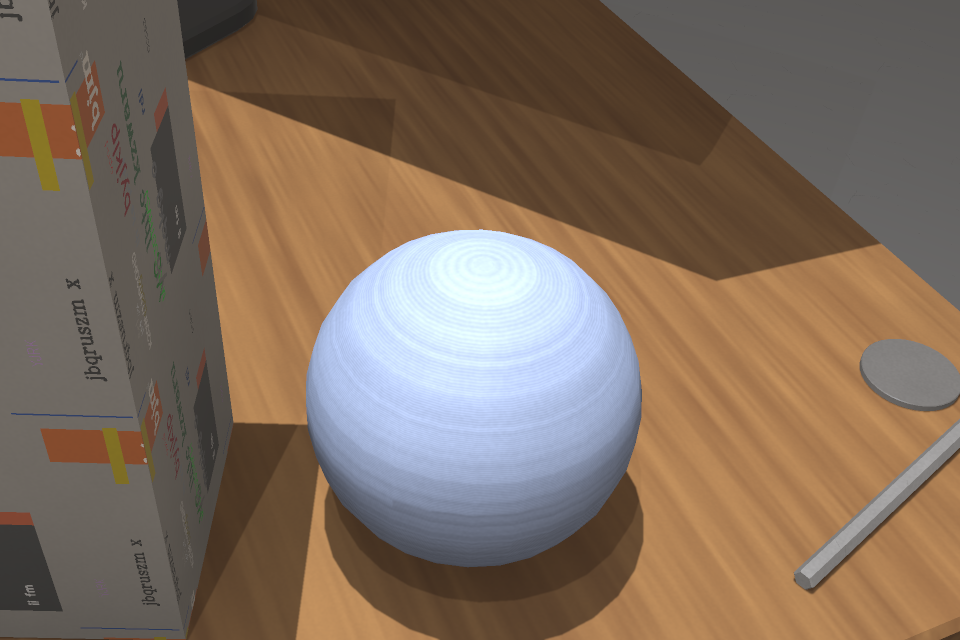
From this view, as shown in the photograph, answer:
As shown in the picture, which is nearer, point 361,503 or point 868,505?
point 361,503

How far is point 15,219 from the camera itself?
0.143 meters

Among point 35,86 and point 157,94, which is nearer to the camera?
point 35,86

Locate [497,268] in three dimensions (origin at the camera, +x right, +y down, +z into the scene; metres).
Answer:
(0.003, -0.009, 0.195)

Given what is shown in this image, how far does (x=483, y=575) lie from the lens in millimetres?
225

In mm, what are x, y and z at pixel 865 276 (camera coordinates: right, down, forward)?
(110, -12, 310)

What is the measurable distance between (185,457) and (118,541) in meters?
0.021

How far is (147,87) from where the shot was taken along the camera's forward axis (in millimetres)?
167

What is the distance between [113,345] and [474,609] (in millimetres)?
97

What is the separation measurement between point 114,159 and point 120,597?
8.9 centimetres

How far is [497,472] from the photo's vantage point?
18.6cm

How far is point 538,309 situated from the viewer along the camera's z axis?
19.1cm

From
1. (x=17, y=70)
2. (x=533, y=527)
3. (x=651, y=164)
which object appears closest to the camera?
(x=17, y=70)

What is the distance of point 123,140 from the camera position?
0.155m

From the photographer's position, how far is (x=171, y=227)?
186 mm

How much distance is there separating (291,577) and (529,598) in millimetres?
49

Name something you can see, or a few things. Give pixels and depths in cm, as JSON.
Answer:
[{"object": "coin", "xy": [910, 374], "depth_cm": 27.6}]

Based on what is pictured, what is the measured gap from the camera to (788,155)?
1772 millimetres
